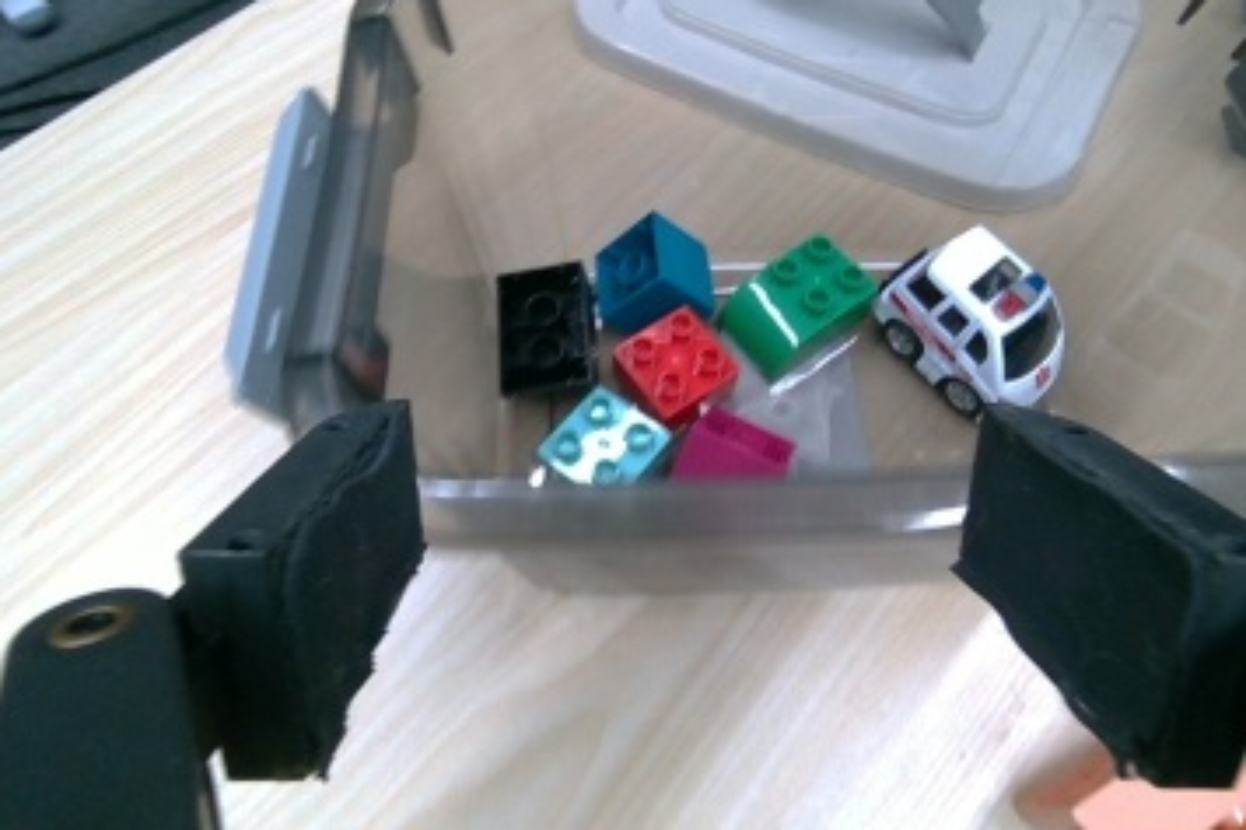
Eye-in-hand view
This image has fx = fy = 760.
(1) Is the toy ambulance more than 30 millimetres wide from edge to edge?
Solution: yes
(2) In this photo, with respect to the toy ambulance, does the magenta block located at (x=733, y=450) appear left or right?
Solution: left
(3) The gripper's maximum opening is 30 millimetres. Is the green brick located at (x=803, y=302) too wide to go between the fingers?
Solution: yes
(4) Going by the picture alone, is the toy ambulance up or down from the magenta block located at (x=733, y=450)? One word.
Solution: up
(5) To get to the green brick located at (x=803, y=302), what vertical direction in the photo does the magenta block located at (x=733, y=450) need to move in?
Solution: up
